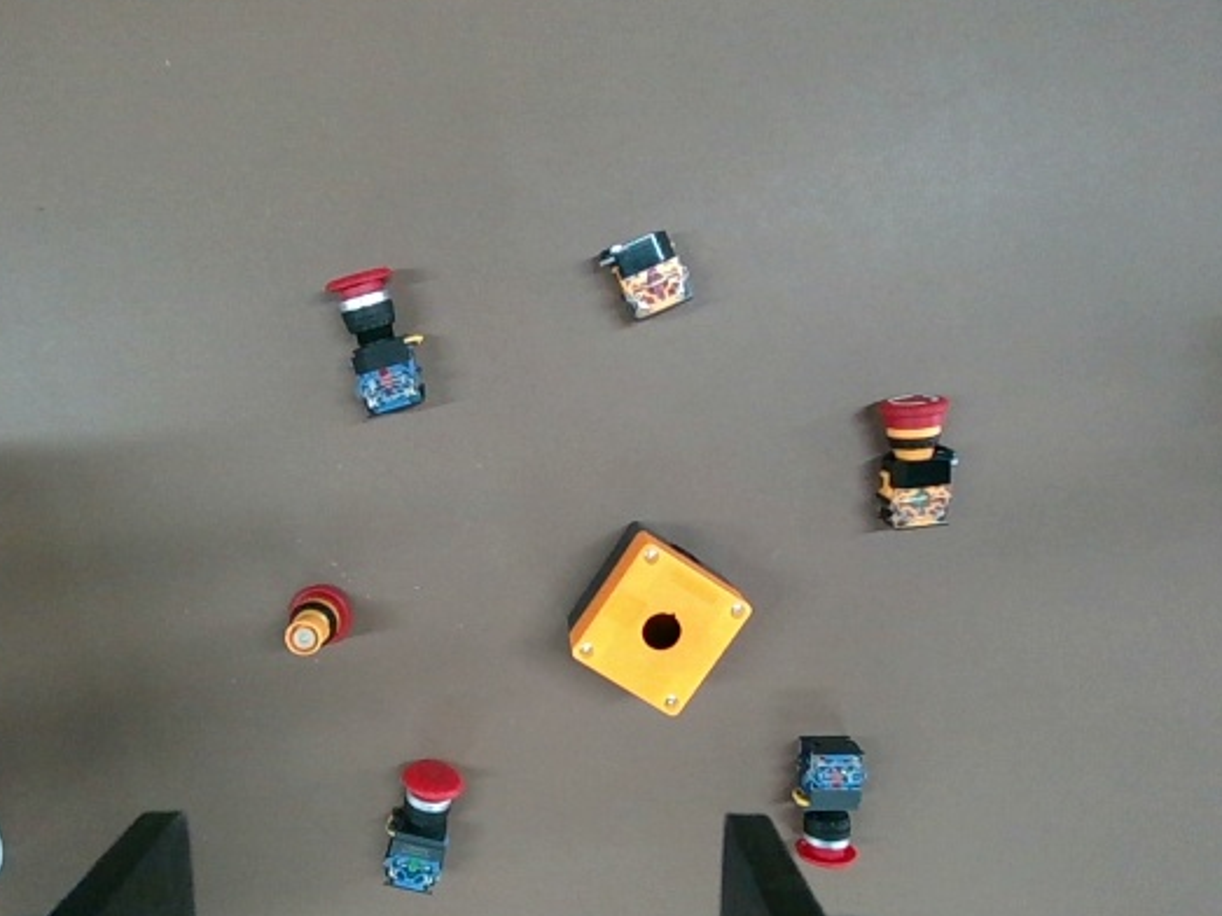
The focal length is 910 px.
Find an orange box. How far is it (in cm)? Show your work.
Location: (653, 620)
Endpoints: (615, 682), (695, 561)
Span in the image = √((695 - 615)² + (682 - 561)²) = 145 px
Real span ≈ 8.1 cm
Depth = focal length × real span / span in the image = 910 × 8.1 / 145 = 50.8 cm
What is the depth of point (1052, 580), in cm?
56.0
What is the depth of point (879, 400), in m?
0.534
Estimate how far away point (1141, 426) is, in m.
0.541
